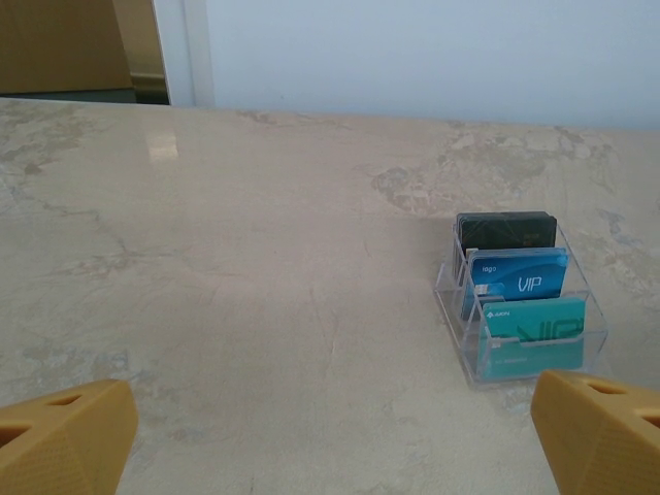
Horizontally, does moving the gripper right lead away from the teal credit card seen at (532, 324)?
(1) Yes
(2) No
2
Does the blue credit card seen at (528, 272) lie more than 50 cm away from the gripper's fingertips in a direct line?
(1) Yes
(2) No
2
